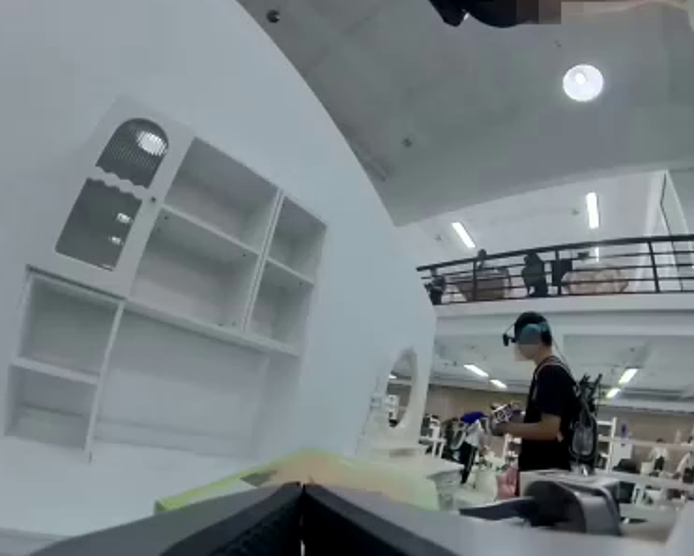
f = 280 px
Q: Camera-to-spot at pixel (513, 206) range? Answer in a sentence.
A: The spot at pixel (513, 206) sits 566 cm from the camera.
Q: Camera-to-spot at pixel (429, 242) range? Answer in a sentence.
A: The spot at pixel (429, 242) sits 704 cm from the camera.
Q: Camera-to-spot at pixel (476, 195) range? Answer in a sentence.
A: The spot at pixel (476, 195) sits 574 cm from the camera.
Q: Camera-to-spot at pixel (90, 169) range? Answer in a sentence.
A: The spot at pixel (90, 169) sits 65 cm from the camera.
